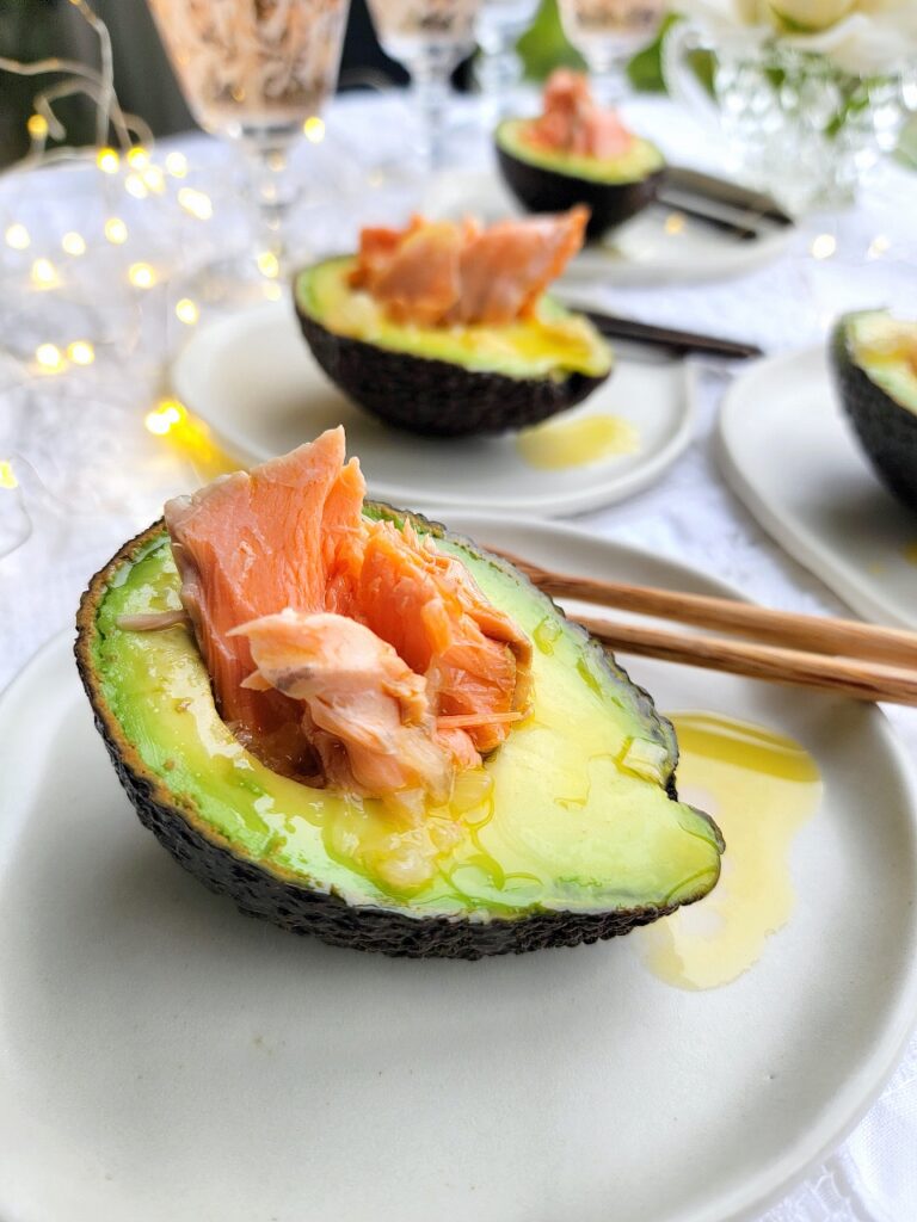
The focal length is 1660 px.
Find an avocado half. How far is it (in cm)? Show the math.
Position in the image: (320, 845)
Edge pixels: (96, 717), (717, 859)
Apparent size = √((717 - 96)² + (859 - 717)²) = 637 px
Actual size ≈ 10.8 cm
Distance = focal length × actual size / apparent size = 1660 × 10.8 / 637 = 28.1 cm
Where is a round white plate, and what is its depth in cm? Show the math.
Position in the image: (411, 467)
Edge pixels: (172, 383), (671, 460)
Apparent size = √((671 - 172)² + (460 - 383)²) = 505 px
Actual size ≈ 14.9 cm
Distance = focal length × actual size / apparent size = 1660 × 14.9 / 505 = 49.0 cm
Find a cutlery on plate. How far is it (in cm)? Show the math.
Position in the image: (668, 337)
Edge pixels: (570, 307), (761, 353)
Apparent size = √((761 - 570)² + (353 - 307)²) = 196 px
Actual size ≈ 6.4 cm
Distance = focal length × actual size / apparent size = 1660 × 6.4 / 196 = 54.2 cm
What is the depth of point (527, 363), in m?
0.453
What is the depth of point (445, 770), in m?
0.286
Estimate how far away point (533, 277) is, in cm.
46.6
